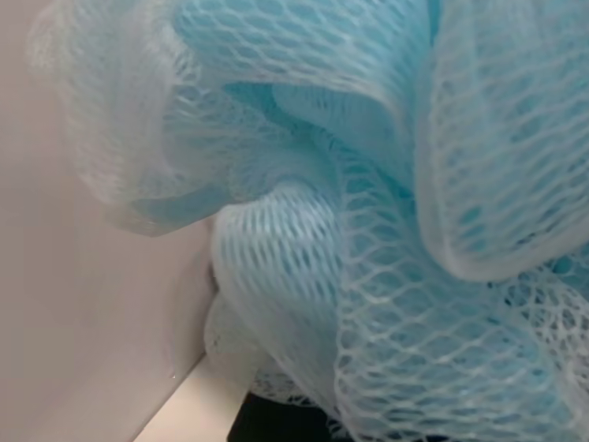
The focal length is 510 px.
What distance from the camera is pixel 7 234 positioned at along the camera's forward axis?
1.025 feet

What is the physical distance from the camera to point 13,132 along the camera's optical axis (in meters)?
0.30

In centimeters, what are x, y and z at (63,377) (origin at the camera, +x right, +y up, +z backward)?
(-15.0, -10.3, -36.5)

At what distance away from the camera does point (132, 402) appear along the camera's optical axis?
402 millimetres

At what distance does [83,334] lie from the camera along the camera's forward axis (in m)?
0.37

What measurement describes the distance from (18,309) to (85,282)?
0.04 m

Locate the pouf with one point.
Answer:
(471,161)

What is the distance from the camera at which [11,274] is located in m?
0.32

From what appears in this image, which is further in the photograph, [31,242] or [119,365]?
[119,365]

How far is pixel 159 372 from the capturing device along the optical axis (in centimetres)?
41.6

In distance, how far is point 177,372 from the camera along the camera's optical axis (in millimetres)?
430

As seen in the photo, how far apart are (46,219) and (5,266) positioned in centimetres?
3.3

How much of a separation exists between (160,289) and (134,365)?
0.189 feet

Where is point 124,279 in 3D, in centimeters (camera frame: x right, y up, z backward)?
(-11.7, -4.1, -38.4)

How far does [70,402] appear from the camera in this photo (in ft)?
1.21

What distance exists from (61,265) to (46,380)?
0.248ft
